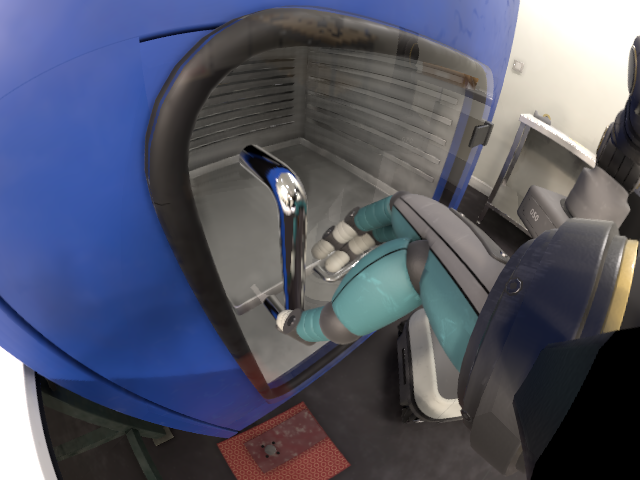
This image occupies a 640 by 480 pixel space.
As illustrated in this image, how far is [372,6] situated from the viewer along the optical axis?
0.127 metres

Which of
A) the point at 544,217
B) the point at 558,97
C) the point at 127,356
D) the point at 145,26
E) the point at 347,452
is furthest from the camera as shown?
the point at 558,97

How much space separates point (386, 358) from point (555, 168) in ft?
6.364

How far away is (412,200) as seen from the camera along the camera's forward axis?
0.324 ft

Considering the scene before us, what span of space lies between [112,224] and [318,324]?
125 millimetres

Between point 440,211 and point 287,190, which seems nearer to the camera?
point 440,211

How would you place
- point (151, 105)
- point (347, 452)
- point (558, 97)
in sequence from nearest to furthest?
point (151, 105) → point (347, 452) → point (558, 97)

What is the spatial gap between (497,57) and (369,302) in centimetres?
52.8

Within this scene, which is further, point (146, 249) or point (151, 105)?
point (146, 249)

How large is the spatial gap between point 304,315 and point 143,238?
0.358 ft

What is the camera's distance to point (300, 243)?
0.123 meters

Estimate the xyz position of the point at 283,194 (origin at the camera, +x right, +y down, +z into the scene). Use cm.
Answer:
(-1.5, -1.9, 10.5)

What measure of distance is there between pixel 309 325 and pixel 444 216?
0.225 feet

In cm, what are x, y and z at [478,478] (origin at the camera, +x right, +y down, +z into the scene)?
(60.3, 90.7, 51.6)

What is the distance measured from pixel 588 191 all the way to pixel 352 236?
46.4 cm

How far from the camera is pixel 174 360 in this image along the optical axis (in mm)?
213

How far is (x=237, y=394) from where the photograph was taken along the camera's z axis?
1.253 feet

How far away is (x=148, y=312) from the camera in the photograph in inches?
6.34

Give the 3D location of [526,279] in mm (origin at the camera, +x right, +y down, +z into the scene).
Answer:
(39, 7, 36)

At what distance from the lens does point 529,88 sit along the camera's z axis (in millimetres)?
1219

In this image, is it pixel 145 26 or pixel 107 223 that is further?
pixel 107 223

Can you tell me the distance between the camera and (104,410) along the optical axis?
368 mm

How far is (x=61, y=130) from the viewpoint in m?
0.064
